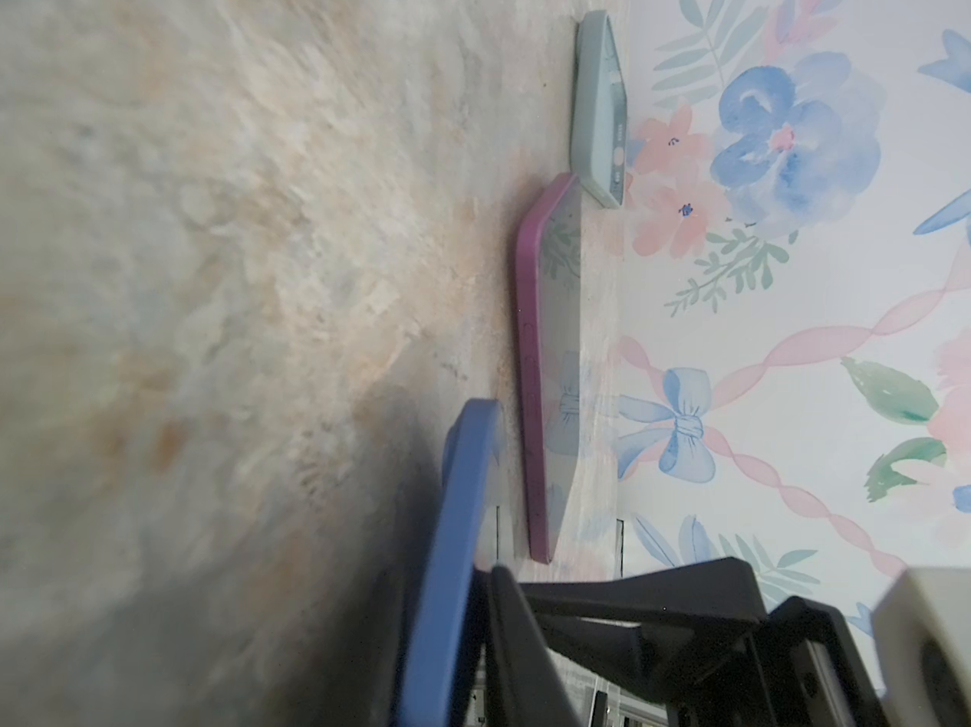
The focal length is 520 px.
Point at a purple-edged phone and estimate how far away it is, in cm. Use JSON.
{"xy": [546, 273], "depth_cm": 17.1}
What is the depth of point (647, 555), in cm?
68.8
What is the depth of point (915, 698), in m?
0.10
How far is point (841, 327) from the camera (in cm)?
51.0
